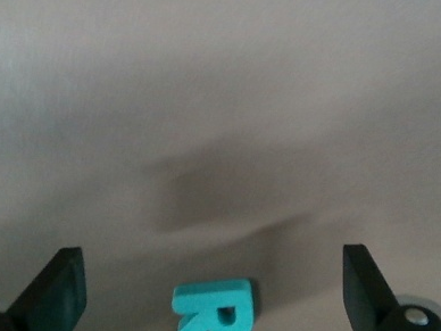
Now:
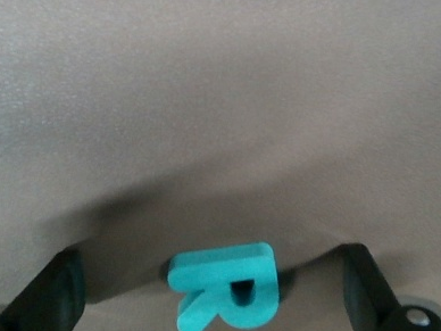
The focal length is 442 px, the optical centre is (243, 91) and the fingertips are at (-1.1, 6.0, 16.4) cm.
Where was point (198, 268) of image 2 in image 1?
[193, 297]
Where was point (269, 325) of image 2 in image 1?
out of view
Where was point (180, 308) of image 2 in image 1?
[179, 326]
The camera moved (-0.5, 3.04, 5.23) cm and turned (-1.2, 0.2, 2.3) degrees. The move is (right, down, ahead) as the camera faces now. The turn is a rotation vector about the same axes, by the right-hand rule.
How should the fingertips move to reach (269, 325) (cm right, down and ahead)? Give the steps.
Same point in image 1: out of view, so can't triangulate
Estimated depth ≈ 14.9 cm
Right of the camera = (x - centre x) × depth / focal length = (269 - 243) × 14.9 / 442 = 0.9 cm
Down from the camera = (y - centre y) × depth / focal length = (325 - 91) × 14.9 / 442 = 7.9 cm
From the fingertips = (right, down, depth) - fingertips = (0.9, 7.9, 14.9) - (-1.1, 6.0, 16.4) = (2.0, 1.9, -1.5) cm
Between the fingers? no
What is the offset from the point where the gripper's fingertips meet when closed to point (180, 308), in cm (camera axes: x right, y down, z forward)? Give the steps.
Same point in image 1: (179, 326)
Lens distortion: small
With the camera's turn undone = (179, 326) rotated by (1.2, -0.2, -2.3) degrees = (187, 317)
Shift in y = 317 - 308 = 9 px, too small to triangulate
Estimated depth ≈ 14.5 cm
Right of the camera = (x - centre x) × depth / focal length = (180 - 243) × 14.5 / 442 = -2.1 cm
Down from the camera = (y - centre y) × depth / focal length = (308 - 91) × 14.5 / 442 = 7.1 cm
From the fingertips = (right, down, depth) - fingertips = (-2.1, 7.1, 14.5) - (-1.1, 6.0, 16.4) = (-1.0, 1.1, -1.9) cm
Between the fingers? yes
